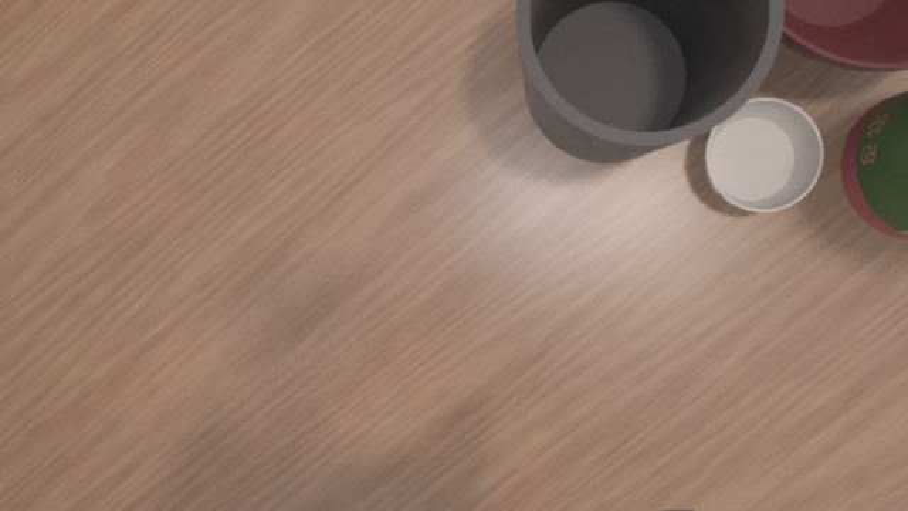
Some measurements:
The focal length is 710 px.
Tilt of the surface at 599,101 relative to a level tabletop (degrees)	0°
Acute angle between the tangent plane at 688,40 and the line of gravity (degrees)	3°
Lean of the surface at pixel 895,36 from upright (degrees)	40°
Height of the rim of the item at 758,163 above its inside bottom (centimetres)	1.6 cm
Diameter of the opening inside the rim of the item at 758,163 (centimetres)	4.8 cm
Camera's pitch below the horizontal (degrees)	85°
